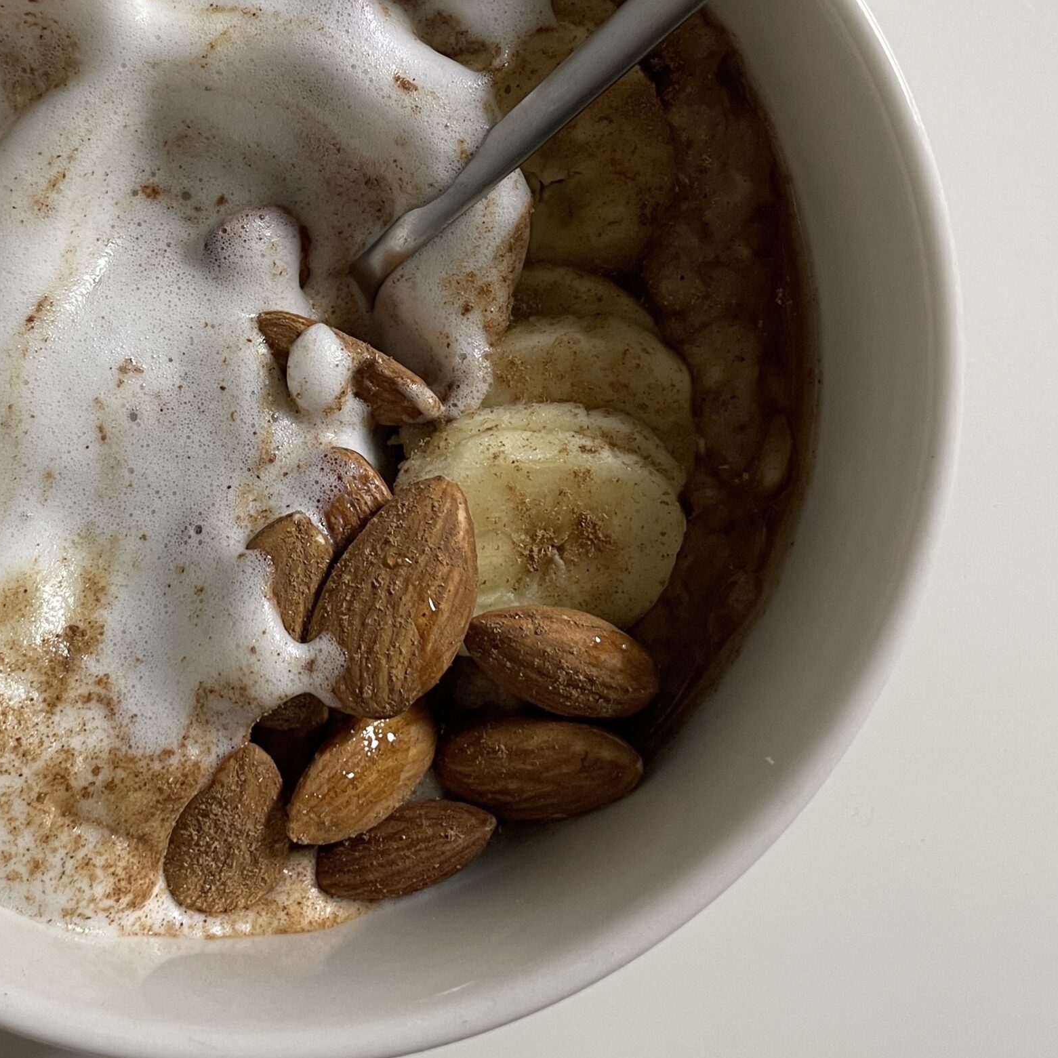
Query: How much jaw opening does the whole almond at (400,599) require? Report lengths in cm. Answer in JSON.
Result: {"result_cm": 1.5}
